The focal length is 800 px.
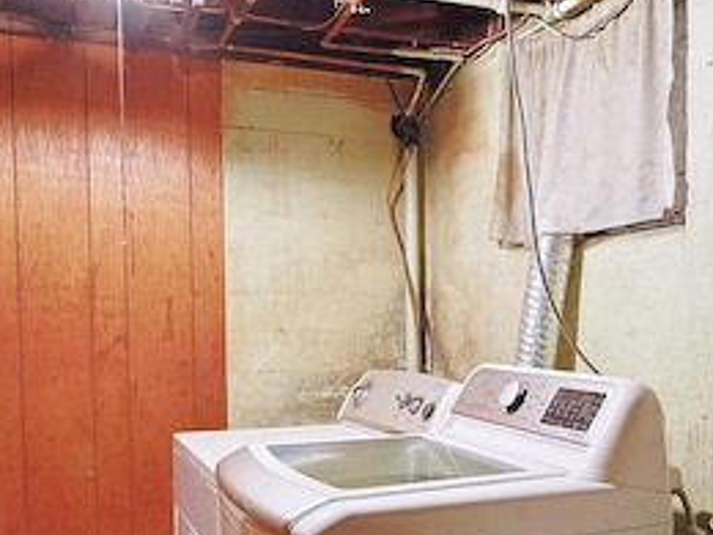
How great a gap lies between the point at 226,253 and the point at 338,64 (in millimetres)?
828

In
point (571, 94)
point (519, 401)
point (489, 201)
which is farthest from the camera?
point (489, 201)

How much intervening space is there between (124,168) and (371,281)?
969mm

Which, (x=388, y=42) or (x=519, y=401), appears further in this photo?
(x=388, y=42)

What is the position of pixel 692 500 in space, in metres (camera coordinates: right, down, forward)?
(0.76, 0.52, 1.68)

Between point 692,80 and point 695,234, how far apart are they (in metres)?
0.34

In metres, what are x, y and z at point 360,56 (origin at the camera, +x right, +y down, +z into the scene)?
(0.04, -0.78, 3.17)

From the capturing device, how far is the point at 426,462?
5.73ft

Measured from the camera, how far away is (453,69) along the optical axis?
3.00 meters

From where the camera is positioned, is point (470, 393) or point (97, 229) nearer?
point (470, 393)

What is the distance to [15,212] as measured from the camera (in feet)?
9.51

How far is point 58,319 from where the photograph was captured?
114 inches

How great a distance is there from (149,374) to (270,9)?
133 cm

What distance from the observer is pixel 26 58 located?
9.70 ft

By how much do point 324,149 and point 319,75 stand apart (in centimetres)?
28

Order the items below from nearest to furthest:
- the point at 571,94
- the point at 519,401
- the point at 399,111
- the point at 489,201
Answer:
the point at 519,401
the point at 571,94
the point at 489,201
the point at 399,111

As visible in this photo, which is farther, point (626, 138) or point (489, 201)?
point (489, 201)

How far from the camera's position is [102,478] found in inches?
114

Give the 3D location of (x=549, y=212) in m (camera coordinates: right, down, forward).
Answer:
(0.55, -0.15, 2.22)

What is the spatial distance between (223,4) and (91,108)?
0.64 m

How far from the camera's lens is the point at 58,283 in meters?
2.92

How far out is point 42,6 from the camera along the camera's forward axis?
2858mm

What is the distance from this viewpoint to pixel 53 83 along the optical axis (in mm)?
2975
